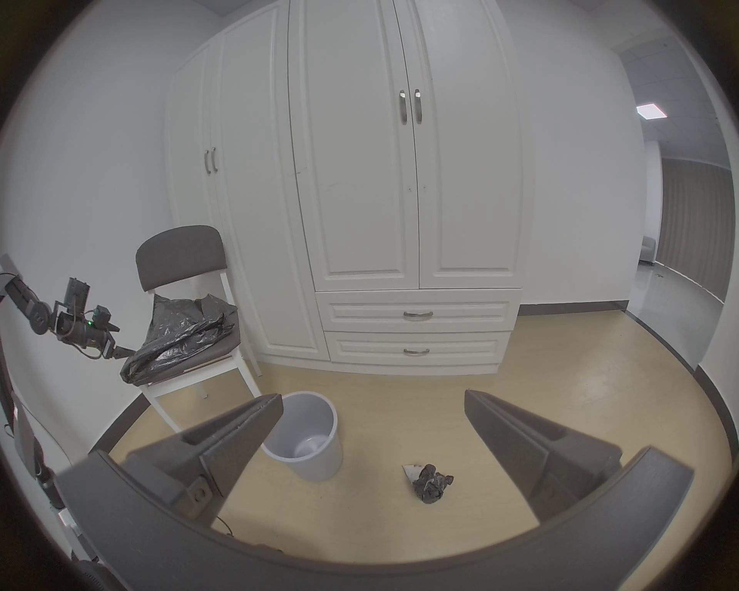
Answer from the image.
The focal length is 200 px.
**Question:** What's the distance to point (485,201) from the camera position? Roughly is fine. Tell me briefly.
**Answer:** The distance between the lens and point (485,201) is 54 centimetres.

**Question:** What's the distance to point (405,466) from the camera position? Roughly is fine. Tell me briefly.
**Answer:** The distance between the lens and point (405,466) is 51 centimetres.

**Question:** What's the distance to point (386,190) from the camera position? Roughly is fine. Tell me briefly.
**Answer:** The distance between the lens and point (386,190) is 58 centimetres.

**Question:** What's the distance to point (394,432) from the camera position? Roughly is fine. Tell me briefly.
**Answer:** The distance between the lens and point (394,432) is 65 centimetres.

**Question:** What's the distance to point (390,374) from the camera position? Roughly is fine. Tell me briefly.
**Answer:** The distance between the lens and point (390,374) is 91 centimetres.

